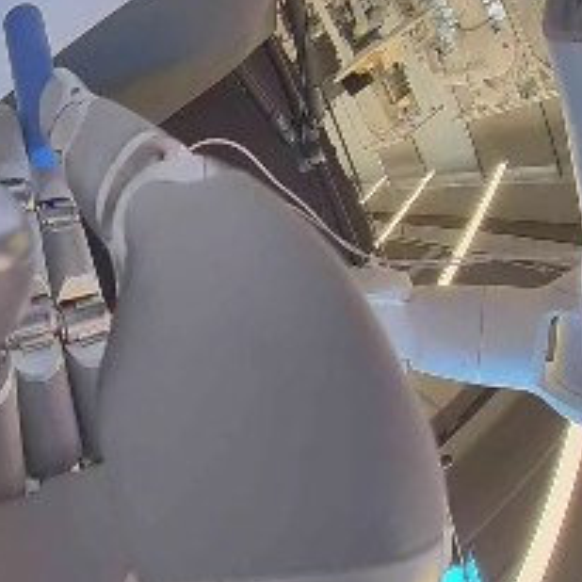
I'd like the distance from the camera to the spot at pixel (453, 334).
about 42.2 centimetres
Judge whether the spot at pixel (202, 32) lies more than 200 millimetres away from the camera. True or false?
true
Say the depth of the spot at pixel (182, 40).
about 34.1 centimetres
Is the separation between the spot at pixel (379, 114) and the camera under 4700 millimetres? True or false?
true
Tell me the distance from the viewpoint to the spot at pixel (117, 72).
about 29.2 centimetres
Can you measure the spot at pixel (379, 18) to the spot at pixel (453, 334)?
about 337.2 centimetres
